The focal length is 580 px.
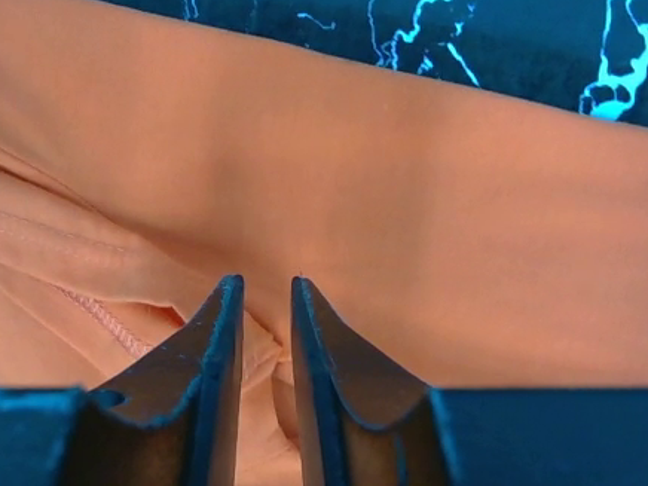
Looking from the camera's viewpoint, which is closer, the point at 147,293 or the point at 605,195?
the point at 147,293

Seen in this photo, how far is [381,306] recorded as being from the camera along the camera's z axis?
20.6cm

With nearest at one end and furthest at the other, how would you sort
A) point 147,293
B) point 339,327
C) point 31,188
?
point 339,327 < point 147,293 < point 31,188

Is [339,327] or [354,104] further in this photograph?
[354,104]

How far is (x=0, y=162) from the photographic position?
0.194 m

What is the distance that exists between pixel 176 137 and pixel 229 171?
22 mm

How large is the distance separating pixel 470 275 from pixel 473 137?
47 millimetres

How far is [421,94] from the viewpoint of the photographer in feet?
0.638

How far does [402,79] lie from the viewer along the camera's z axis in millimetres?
194

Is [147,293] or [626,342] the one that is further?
[626,342]

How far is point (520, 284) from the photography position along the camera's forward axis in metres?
0.204

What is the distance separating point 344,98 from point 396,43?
0.027 m

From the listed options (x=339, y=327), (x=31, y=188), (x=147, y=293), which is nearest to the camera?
(x=339, y=327)

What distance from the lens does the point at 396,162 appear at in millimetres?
199

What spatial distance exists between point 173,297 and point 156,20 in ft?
0.316

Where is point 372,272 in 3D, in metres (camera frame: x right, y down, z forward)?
(0.016, 0.010, 0.205)

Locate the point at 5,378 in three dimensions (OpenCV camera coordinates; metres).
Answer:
(-0.117, 0.050, 0.206)

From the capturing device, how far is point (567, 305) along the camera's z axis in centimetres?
20.5

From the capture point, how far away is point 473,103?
0.194 meters

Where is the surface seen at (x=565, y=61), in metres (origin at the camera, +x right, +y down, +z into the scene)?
(0.081, -0.061, 0.199)

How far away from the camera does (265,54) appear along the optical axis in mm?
194

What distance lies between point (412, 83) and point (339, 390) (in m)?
0.138

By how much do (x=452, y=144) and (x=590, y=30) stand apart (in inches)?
2.34
